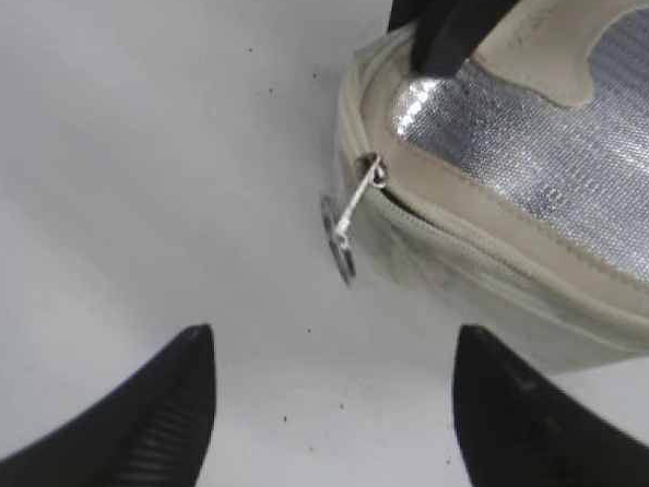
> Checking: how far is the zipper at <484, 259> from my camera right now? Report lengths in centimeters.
15.6
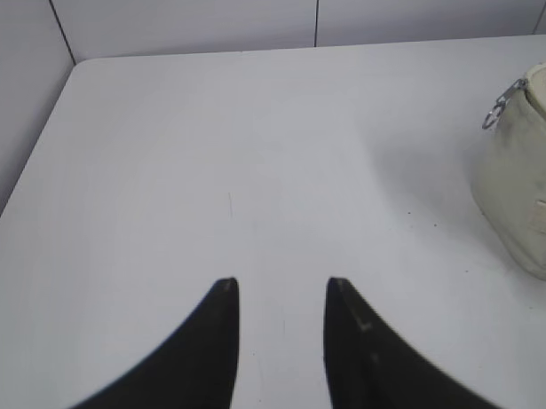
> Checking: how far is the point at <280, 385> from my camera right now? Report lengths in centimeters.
34.9
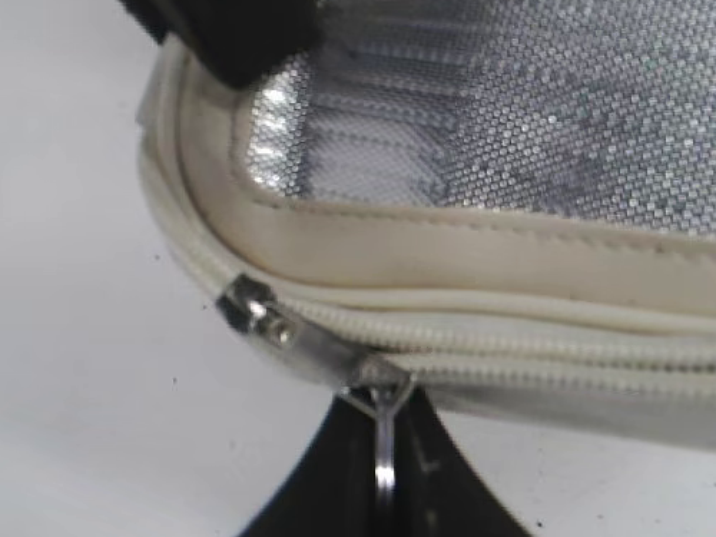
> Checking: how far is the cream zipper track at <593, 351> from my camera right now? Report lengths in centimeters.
9.8
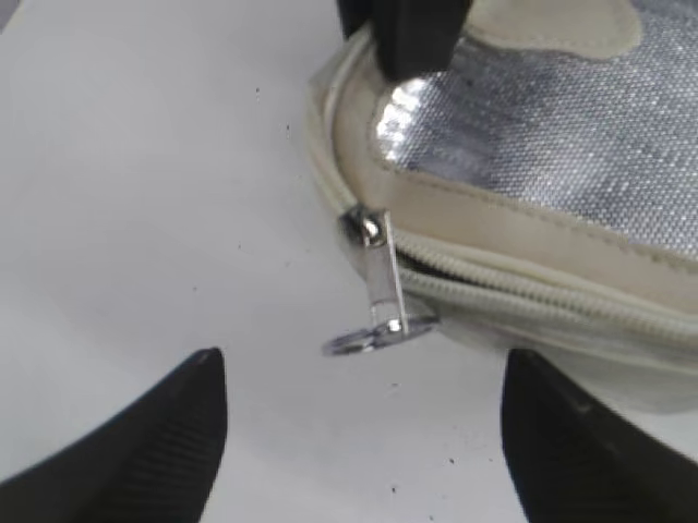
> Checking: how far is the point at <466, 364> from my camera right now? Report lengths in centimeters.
24.3
